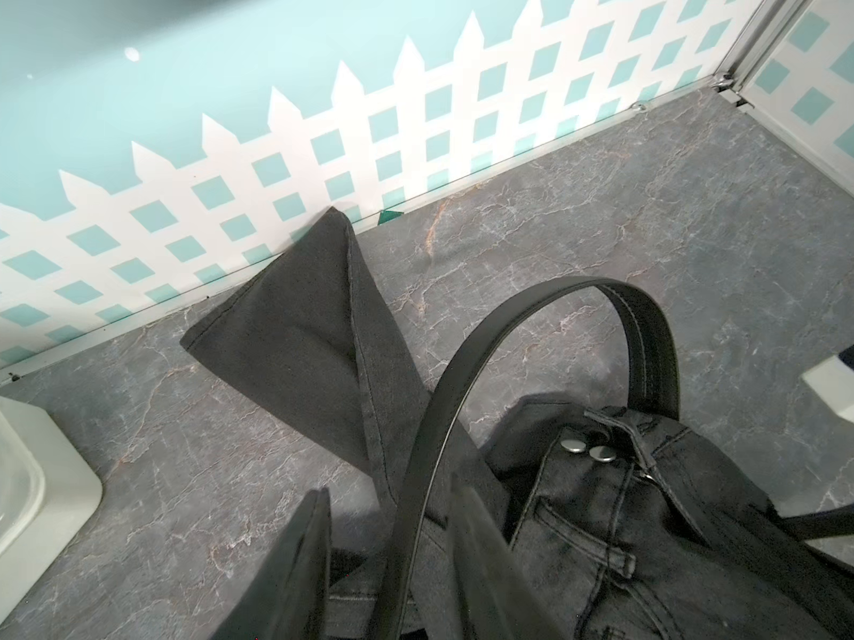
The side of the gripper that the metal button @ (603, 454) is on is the right.
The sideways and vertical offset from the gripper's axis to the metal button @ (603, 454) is 15.5 cm right and 10.7 cm down.
